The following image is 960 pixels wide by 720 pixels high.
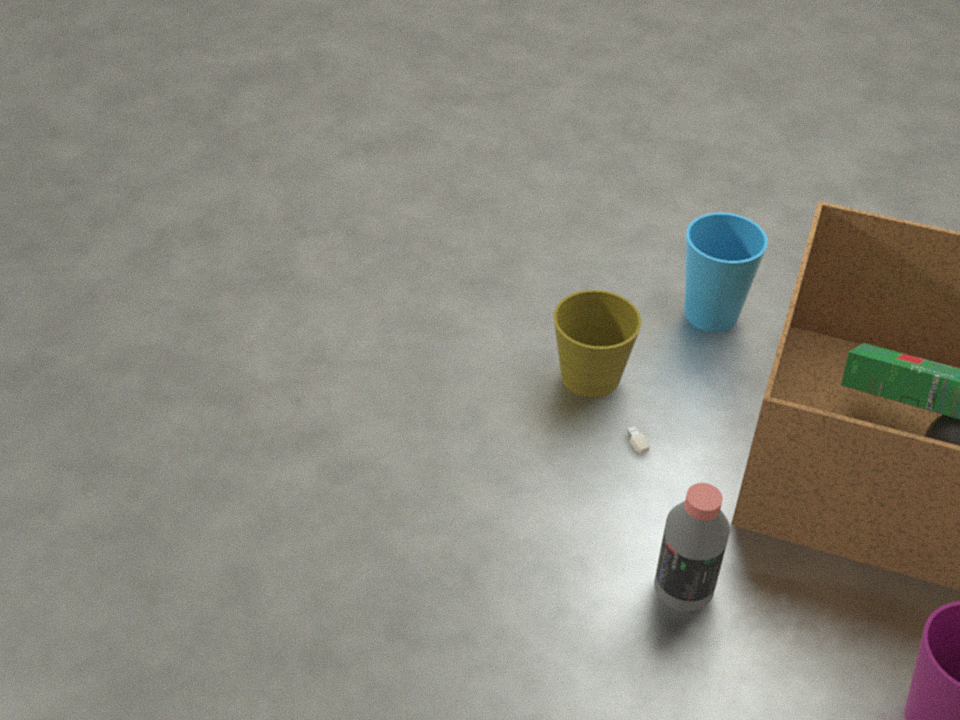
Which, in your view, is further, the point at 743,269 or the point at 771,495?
the point at 743,269

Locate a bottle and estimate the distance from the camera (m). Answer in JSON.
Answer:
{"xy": [692, 549], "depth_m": 1.029}

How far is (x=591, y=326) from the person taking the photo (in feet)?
4.251

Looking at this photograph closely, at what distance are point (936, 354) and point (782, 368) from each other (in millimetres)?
166

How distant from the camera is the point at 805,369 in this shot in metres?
1.309

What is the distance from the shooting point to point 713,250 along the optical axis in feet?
4.445

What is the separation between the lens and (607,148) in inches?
63.16

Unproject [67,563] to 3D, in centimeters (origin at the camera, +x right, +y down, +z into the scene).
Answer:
(-37.3, 18.4, 111.2)

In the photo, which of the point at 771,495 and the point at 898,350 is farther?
the point at 898,350

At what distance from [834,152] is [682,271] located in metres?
0.337

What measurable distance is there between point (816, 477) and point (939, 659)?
179 mm

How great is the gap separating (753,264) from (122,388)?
66.8cm

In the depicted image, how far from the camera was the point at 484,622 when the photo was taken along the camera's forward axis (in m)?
1.076

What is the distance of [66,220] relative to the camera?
147.3 centimetres

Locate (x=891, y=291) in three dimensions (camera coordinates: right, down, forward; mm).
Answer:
(429, -71, 1281)

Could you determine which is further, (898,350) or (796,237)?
(796,237)

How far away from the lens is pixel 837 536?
1120 millimetres

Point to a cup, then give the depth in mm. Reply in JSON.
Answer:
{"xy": [716, 278], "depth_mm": 1289}

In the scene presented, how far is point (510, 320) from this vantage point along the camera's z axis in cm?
136.0
